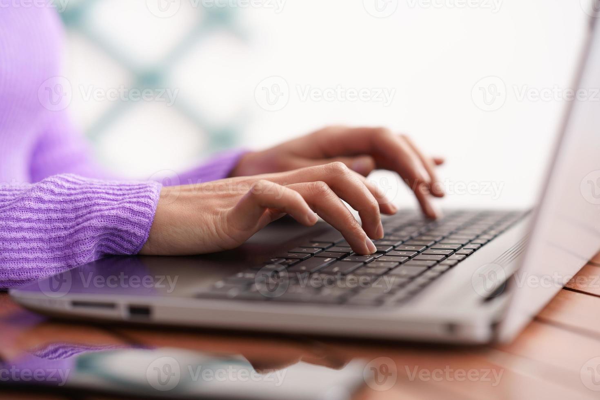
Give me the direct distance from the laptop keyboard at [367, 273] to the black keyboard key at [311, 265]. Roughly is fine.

0.04m

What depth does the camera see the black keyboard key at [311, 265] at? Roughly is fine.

It's roughly 0.46m from the lens.

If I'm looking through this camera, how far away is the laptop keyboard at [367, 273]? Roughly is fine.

It's roughly 0.44m from the lens.

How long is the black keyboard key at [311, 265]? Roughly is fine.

I'd say 0.03m.

